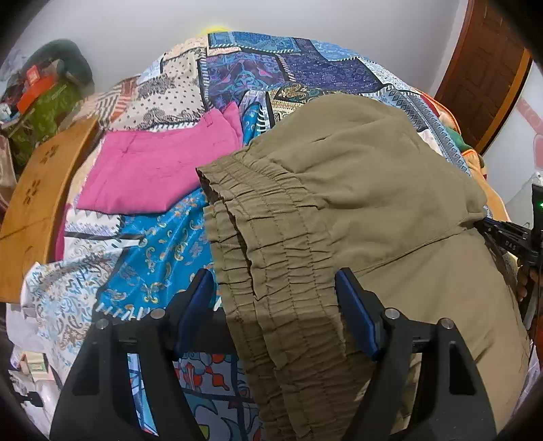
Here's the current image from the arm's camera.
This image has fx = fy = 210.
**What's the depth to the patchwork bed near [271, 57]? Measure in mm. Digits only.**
416

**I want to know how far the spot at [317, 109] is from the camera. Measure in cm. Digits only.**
20.5

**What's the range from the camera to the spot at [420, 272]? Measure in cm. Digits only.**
10.9

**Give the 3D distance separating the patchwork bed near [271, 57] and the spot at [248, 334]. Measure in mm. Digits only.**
569

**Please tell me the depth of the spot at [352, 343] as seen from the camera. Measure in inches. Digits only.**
3.3

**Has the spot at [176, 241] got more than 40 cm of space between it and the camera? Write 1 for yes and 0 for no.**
0

